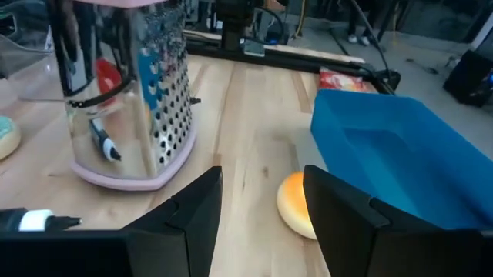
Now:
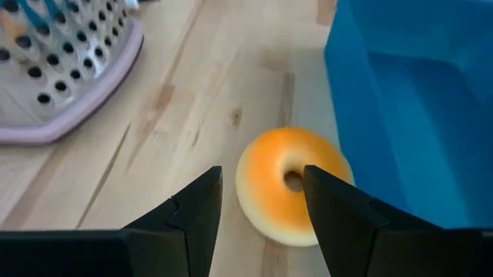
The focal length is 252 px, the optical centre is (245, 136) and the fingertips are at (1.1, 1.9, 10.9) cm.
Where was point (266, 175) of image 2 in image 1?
[296, 196]
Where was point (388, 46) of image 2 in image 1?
[351, 124]
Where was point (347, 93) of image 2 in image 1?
[333, 151]
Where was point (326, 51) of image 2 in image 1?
[312, 129]
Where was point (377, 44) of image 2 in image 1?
[346, 122]
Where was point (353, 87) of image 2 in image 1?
[337, 146]
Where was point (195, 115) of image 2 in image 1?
[239, 170]
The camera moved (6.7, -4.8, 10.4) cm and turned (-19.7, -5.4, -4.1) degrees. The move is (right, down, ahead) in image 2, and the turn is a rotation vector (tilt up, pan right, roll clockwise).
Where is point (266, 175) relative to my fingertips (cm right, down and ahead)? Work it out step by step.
Match in image 1: (296, 196)
Lens distortion: small
Without the rotation = (296, 196) rotated by (19.7, 5.4, 4.1) degrees = (319, 113)
Shift in y = 113 - 175 = -62 px
Pixels from centre = 113 - 136 = -23 px
Depth = (focal length * move down - pixels from centre * move ahead) / shift = (252 * (-4.8) - (-23) * 10.4) / (-62) = (-1209.6 - (-239.2)) / (-62) = -970.4 / (-62) = 15.7 cm
Right of the camera = (x - centre x) * depth / focal length = (266 - 245) * 15.7 / 252 = 1.3 cm
Down from the camera = (y - centre y) * depth / focal length = (175 - 136) * 15.7 / 252 = 2.4 cm
Offset = (right, down, depth) - fingertips = (1.3, 2.4, 15.7) - (1.1, 1.9, 10.9) = (0.2, 0.5, 4.8) cm
Would closing now pinch that exact spot? no
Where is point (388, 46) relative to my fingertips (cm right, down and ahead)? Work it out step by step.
Match in image 1: (351, 124)
Lens distortion: small
Without the rotation = (351, 124) rotated by (19.7, 5.4, 4.1) degrees = (394, 39)
Shift in y = 39 - 46 = -7 px, too small to triangulate
Depth ≈ 28.5 cm
Right of the camera ≈ 16.5 cm
Down from the camera ≈ -10.3 cm
Offset = (right, down, depth) - fingertips = (16.5, -10.3, 28.5) - (1.1, 1.9, 10.9) = (15.4, -12.2, 17.6) cm
Would closing now pinch that exact spot? no
